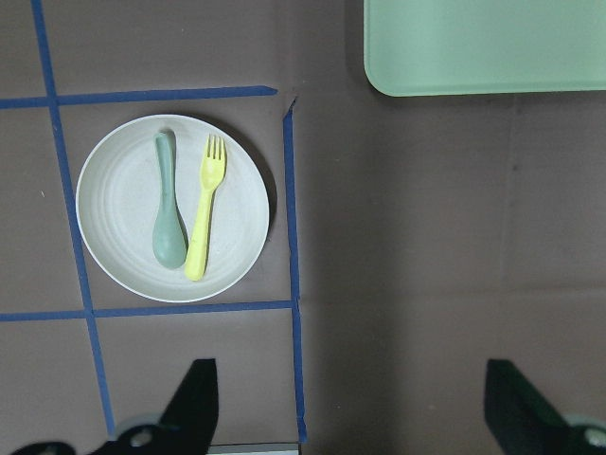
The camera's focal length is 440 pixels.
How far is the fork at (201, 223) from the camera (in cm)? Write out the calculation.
Physical size ~ 15.7 cm
Opposite edges: (190, 278), (219, 137)
Size in pixels = sqrt((219 - 190)**2 + (278 - 137)**2) = 144 px
Depth = focal length * physical size / size in pixels = 440 * 15.7 / 144 = 48.0 cm
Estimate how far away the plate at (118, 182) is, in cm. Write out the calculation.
Physical size ~ 20.0 cm
Opposite edges: (77, 208), (268, 208)
Size in pixels = 268 - 77 = 191 px
Depth = focal length * physical size / size in pixels = 440 * 20.0 / 191 = 46.1 cm
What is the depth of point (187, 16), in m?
0.429
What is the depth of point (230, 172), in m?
0.464
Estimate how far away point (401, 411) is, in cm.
54.1
